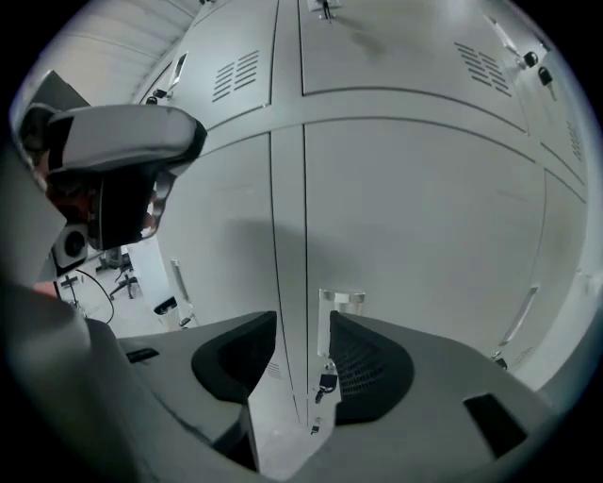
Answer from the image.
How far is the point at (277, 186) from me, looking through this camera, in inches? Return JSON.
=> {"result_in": 4.6}
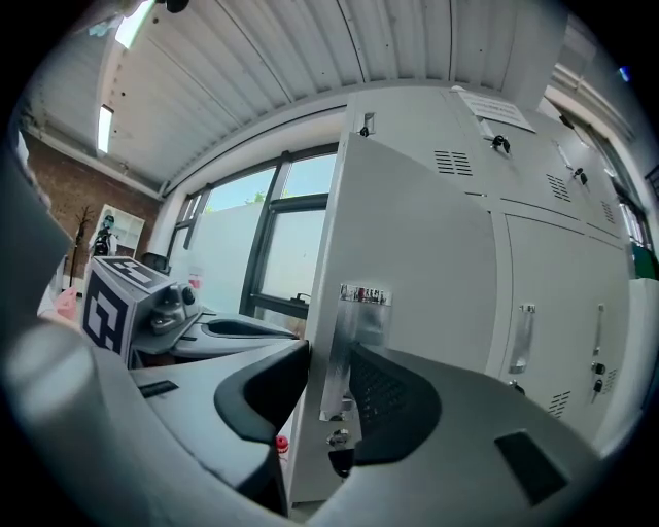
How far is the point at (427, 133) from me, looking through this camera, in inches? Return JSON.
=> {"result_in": 9.5}
